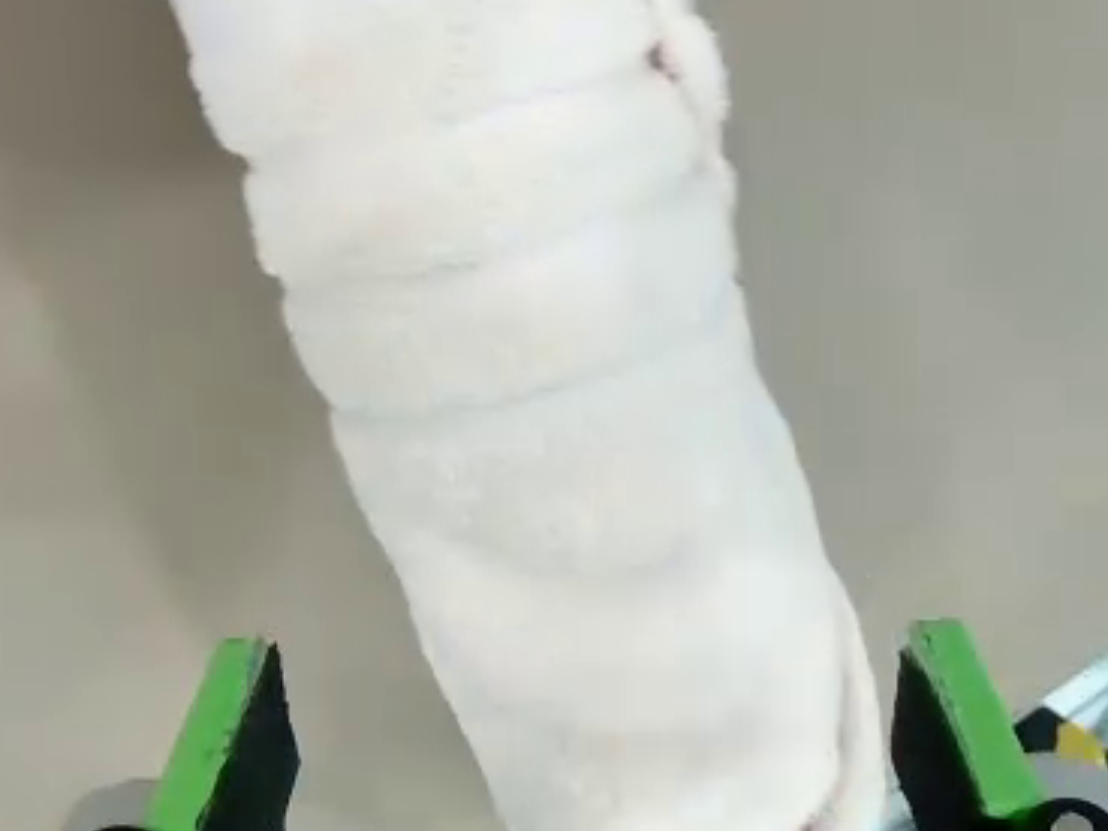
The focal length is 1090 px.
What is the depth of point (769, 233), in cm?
23.0
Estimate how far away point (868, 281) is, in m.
0.242
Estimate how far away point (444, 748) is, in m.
0.232
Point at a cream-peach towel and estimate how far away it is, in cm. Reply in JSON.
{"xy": [522, 341], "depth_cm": 14.8}
